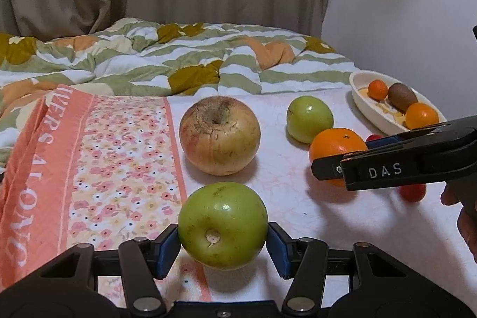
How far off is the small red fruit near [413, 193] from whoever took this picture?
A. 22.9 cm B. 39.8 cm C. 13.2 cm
A

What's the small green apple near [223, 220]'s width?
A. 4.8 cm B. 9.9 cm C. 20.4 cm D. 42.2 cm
A

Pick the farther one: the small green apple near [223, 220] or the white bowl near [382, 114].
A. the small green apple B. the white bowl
B

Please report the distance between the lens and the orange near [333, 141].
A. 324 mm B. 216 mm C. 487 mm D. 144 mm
B

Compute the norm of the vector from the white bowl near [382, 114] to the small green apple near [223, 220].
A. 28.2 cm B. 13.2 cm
A

